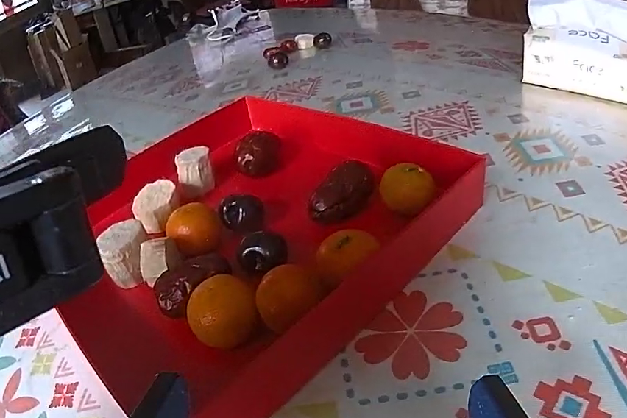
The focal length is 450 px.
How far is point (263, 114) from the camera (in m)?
0.380
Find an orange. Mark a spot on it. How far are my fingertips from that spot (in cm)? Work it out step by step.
Where the fingertips would meet: pixel (330, 383), depth ≈ 12.9 cm
Orange: pixel (221, 310), depth ≈ 20.1 cm
Forward = object depth - fingertip depth = 20.1 - 12.9 = 7.2 cm
Right of the fingertips ≈ -4.9 cm
Down from the fingertips ≈ -1.3 cm
Straight-line distance = √(forward² + right² + down²) = √(7.2² + (-4.9)² + (-1.3)²) = 8.8 cm
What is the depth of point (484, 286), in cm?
22.7
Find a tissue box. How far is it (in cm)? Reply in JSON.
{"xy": [561, 57], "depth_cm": 37.8}
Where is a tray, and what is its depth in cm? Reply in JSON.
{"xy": [127, 340], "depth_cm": 22.7}
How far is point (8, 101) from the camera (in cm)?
105.5
